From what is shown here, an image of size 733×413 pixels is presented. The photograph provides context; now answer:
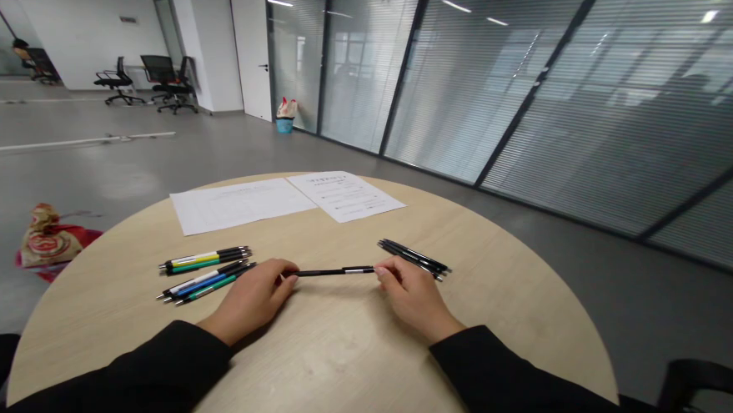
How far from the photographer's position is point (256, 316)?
1.017 feet

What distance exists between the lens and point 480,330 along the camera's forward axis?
35.0cm

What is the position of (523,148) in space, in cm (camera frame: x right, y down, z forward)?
(156.0, -78.9, 296.6)

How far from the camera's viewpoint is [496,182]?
2758mm

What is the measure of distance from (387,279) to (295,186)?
46.1 cm

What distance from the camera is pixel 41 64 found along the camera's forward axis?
5314mm

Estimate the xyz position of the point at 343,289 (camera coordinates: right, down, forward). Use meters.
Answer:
(-0.041, 0.179, 0.433)

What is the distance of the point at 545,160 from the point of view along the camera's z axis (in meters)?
2.976

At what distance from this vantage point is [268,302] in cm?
32.5

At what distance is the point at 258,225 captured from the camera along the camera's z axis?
1.785 feet

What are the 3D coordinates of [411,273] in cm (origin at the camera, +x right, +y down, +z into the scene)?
(5.5, 11.8, 36.5)

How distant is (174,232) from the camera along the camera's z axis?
47.8 cm

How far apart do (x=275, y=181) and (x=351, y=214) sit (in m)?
0.276

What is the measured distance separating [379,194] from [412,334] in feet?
1.539

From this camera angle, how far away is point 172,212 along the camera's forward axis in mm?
527
